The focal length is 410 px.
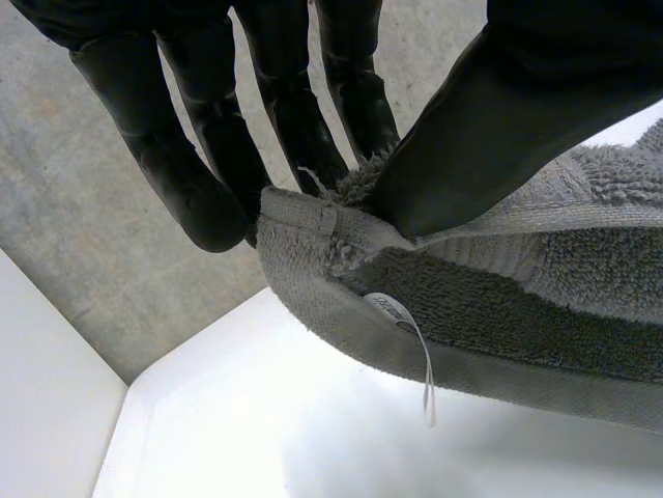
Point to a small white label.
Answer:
[384,303]

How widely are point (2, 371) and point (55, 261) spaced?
8.79 inches

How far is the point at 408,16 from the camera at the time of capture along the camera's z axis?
71.4 cm

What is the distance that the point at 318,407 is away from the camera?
0.357 m

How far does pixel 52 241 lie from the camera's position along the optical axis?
24.45 inches

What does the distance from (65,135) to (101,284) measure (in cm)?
23.4

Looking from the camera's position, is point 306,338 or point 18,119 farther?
point 18,119

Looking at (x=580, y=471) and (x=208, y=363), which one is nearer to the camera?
(x=580, y=471)

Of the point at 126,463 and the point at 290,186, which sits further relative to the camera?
the point at 290,186

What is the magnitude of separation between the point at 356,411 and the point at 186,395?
288 millimetres

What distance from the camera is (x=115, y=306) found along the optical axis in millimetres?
667

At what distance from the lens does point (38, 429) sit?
44.5cm

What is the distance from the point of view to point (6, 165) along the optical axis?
58.5cm

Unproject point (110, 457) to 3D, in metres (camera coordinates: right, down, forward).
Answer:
(-0.276, 0.254, 0.500)

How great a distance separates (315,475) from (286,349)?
0.644ft

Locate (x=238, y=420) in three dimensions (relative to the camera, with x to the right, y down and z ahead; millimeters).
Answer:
(-94, 169, 406)

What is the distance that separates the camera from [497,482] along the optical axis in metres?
0.222

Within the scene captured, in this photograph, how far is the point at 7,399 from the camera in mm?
432
